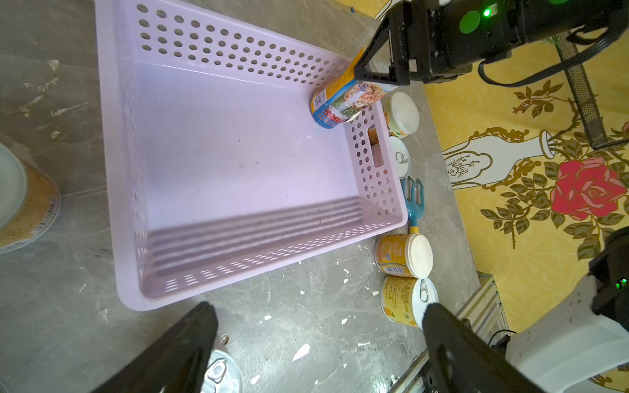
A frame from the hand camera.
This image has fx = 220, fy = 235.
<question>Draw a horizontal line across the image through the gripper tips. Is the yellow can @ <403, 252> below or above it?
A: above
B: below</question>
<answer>A</answer>
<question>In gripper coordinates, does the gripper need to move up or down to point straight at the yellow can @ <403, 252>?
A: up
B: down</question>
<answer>B</answer>
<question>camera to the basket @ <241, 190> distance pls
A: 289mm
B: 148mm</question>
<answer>A</answer>
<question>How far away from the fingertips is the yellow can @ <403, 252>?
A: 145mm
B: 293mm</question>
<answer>B</answer>
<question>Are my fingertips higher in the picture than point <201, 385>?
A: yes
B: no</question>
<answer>A</answer>
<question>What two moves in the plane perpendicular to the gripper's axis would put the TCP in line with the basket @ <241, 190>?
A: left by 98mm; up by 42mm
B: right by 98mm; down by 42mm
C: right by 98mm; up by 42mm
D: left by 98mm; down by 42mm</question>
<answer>D</answer>
